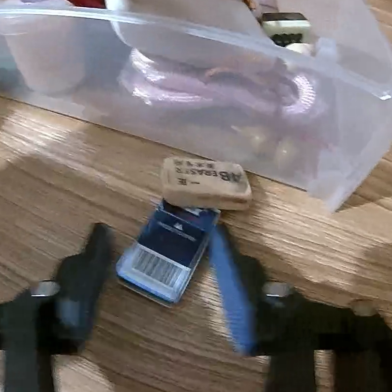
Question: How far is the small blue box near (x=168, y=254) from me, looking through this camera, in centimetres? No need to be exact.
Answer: Estimated at 12 cm.

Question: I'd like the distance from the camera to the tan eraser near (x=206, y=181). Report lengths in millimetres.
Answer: Looks like 132 mm.

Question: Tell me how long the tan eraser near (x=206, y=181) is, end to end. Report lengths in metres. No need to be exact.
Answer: 0.04 m end to end.

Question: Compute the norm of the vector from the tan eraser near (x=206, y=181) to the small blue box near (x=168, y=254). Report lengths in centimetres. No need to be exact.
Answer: They're about 4 cm apart.

